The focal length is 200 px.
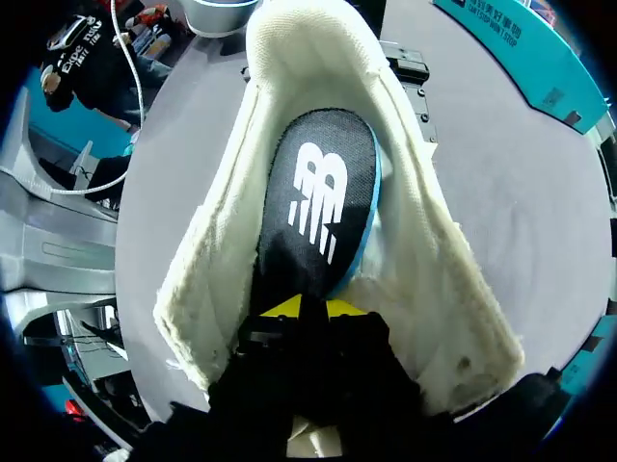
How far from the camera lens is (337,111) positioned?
0.10 metres

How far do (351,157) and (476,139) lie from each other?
141 millimetres

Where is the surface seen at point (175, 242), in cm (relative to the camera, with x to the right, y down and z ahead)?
(-13.3, 2.0, 16.6)

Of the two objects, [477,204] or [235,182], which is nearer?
[235,182]

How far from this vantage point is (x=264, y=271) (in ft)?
0.37

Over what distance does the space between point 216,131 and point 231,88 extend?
7.0 centimetres

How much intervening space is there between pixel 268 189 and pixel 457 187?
0.14 meters

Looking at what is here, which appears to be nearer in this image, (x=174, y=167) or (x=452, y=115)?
(x=452, y=115)

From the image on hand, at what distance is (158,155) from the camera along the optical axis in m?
0.20

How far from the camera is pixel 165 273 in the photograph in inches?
6.40

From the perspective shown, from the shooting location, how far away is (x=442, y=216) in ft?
0.19

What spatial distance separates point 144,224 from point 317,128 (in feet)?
0.74

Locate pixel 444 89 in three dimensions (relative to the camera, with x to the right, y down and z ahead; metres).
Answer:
(0.138, -0.138, 0.147)

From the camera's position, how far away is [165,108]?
0.751 feet

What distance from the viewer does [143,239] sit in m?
0.18

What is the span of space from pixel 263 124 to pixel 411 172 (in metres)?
0.06

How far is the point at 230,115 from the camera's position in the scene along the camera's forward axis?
18.5cm

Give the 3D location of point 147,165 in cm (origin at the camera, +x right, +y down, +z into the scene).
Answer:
(-22.9, -7.8, 20.5)

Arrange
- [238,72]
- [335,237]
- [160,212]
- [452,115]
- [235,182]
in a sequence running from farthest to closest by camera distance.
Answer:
[238,72] > [160,212] > [452,115] > [335,237] > [235,182]

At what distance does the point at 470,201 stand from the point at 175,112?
365mm

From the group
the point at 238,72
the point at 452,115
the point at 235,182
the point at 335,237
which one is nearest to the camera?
the point at 235,182

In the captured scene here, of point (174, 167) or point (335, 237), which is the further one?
point (174, 167)

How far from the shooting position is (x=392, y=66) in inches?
3.90
